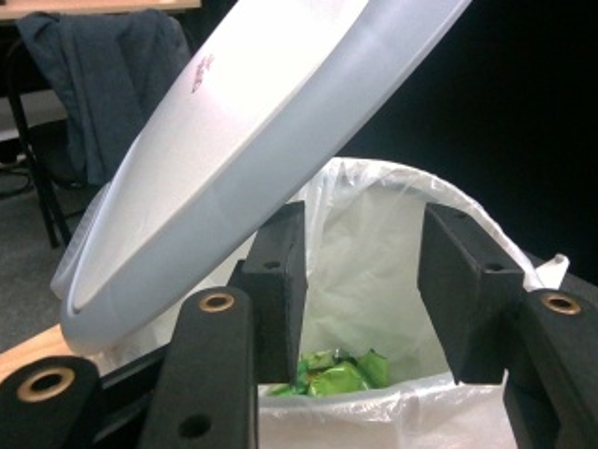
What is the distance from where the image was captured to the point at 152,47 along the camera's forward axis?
0.91 metres

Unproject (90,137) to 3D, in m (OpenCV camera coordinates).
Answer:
(-0.450, -0.189, 0.910)

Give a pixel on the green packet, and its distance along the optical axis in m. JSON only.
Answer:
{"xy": [335, 371], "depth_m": 0.327}

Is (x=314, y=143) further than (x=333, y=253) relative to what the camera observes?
No

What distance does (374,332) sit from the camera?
0.35 metres

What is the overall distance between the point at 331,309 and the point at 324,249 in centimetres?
6.0

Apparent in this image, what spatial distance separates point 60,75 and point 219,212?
937 mm

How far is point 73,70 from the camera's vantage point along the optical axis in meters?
0.83

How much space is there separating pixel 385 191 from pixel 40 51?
81.5 centimetres

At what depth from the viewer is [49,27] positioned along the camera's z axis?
0.79 metres

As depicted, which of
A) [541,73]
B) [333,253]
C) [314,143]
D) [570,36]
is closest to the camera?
[314,143]

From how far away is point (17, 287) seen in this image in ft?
4.39

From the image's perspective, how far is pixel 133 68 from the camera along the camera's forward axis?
2.975 feet

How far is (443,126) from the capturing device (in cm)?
139.5

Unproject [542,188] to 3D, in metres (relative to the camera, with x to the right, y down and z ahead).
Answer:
(0.773, -0.115, 1.229)

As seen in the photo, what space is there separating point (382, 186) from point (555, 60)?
1.10 meters

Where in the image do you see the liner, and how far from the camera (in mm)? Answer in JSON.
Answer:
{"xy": [355, 262], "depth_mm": 334}

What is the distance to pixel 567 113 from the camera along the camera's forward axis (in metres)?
1.10

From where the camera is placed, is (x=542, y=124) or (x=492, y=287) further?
(x=542, y=124)
